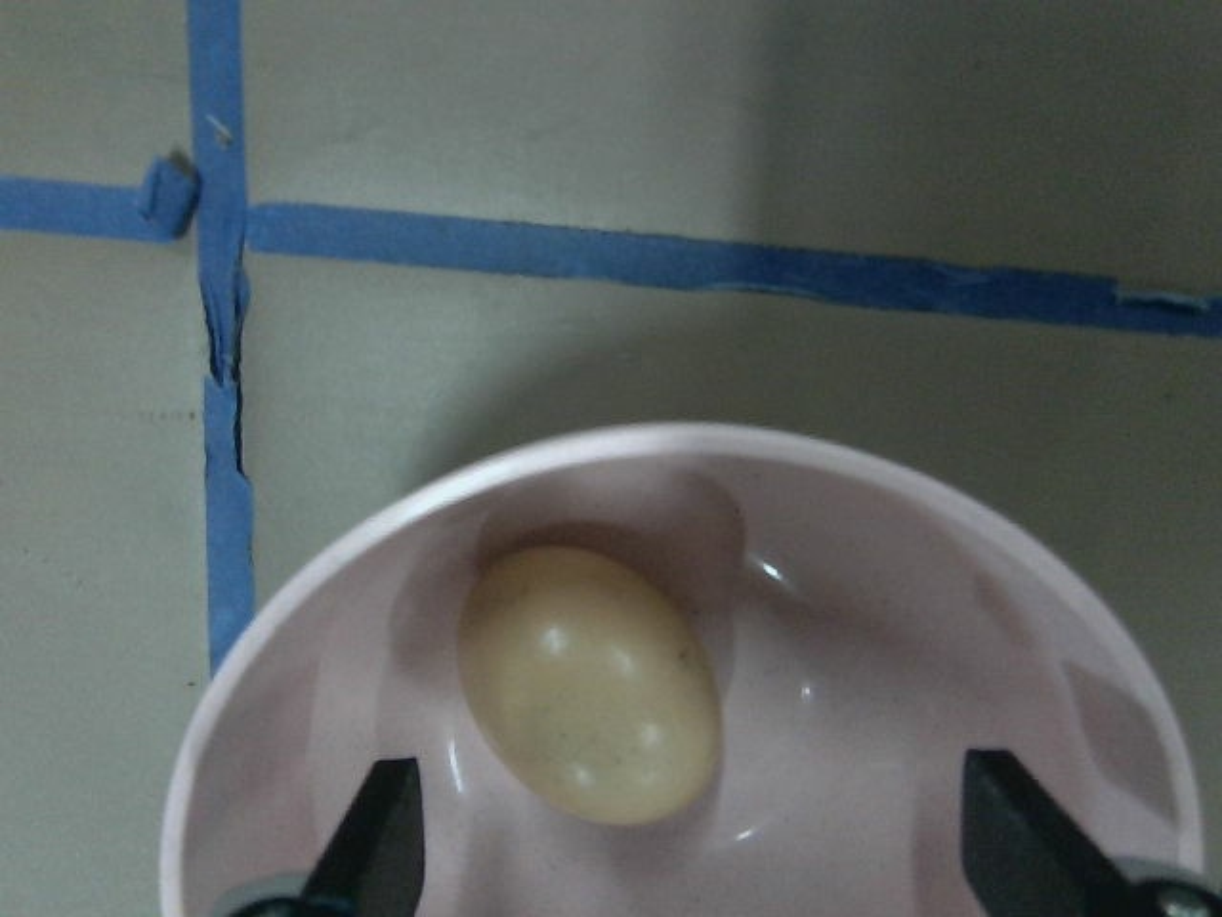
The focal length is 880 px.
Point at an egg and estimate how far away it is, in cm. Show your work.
Location: (583, 667)
Edges: (542, 547), (635, 824)
Apparent size = sqrt((635 - 542)**2 + (824 - 547)**2) = 292 px
Physical size ~ 5.5 cm
Depth = focal length * physical size / apparent size = 880 * 5.5 / 292 = 16.6 cm
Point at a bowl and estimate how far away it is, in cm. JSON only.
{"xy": [888, 629], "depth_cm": 17.3}
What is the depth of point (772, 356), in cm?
17.7
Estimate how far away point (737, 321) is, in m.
0.175
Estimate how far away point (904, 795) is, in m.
0.179
